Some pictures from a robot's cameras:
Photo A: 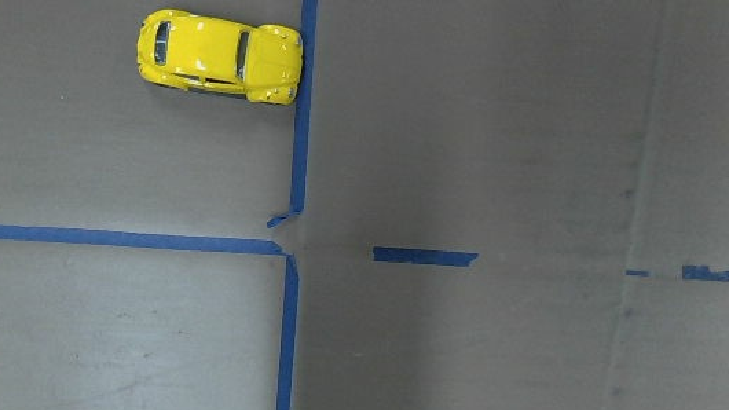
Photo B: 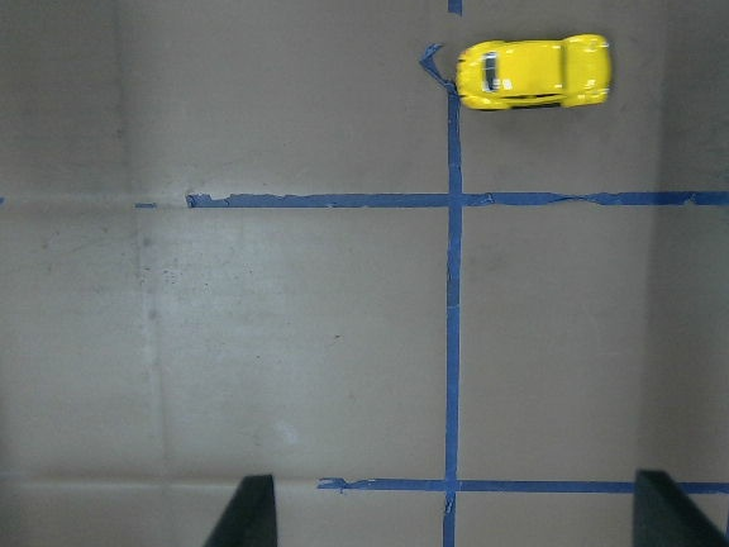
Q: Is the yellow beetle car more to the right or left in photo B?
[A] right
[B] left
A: [A]
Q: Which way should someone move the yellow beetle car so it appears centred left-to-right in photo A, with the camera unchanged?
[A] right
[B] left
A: [A]
